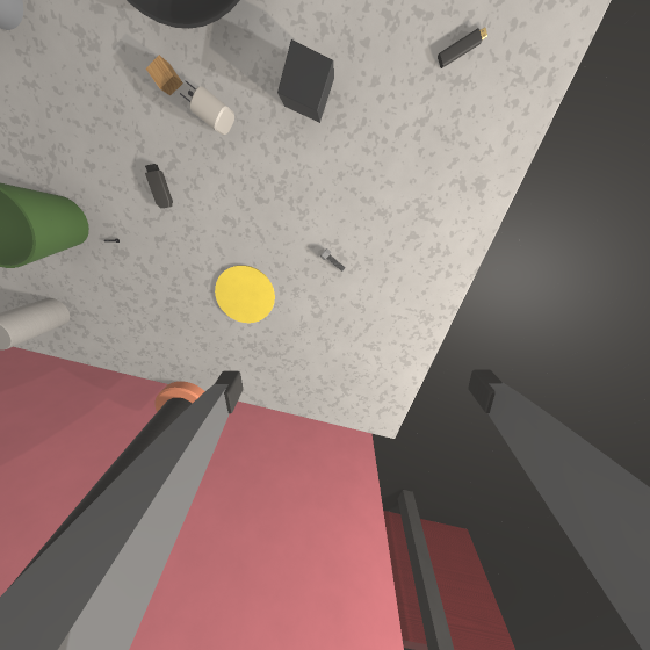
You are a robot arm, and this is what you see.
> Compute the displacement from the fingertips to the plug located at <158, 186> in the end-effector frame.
Left 8.8 in, up 3.6 in and forward 10.4 in.
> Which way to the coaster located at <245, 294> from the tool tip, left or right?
Left.
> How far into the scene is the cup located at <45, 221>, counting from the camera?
12.1 in.
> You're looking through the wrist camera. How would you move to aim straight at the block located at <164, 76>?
Left 7.3 in and up 7.7 in.
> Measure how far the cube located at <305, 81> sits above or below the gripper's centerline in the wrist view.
Up 7.1 in.
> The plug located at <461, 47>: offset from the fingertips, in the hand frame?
Right 4.6 in, up 8.5 in and forward 10.3 in.
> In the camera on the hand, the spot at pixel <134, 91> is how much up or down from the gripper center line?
Up 7.4 in.
